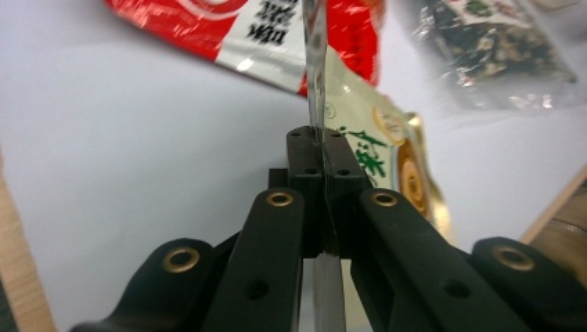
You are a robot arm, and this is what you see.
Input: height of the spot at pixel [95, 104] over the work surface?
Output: It's 0.0 cm up.
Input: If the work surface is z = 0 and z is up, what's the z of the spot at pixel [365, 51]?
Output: It's 1.9 cm up.
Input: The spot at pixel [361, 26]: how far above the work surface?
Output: It's 1.9 cm up.
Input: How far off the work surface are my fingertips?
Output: I'd estimate 7.0 cm.
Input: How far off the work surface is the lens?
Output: It's 16.0 cm up.
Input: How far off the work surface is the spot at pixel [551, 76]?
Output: Its height is 1.6 cm.
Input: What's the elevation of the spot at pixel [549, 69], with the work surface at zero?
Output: Its height is 1.8 cm.
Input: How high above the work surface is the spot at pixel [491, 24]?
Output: Its height is 2.9 cm.
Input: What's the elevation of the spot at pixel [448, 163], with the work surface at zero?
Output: Its height is 0.0 cm.
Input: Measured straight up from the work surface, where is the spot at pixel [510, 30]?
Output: It's 2.8 cm up.
